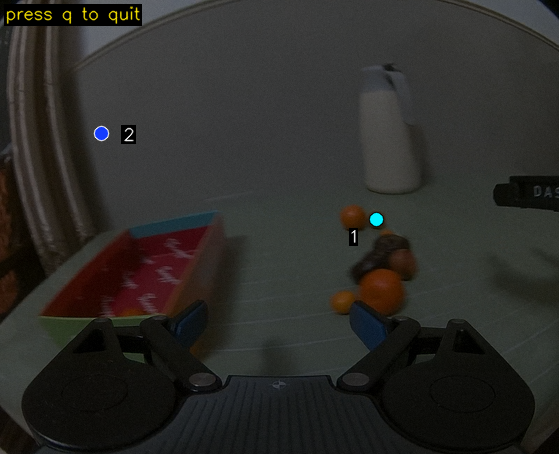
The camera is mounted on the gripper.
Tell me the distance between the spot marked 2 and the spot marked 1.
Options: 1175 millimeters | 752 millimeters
752 millimeters
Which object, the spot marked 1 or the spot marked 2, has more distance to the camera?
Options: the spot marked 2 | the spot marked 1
the spot marked 2
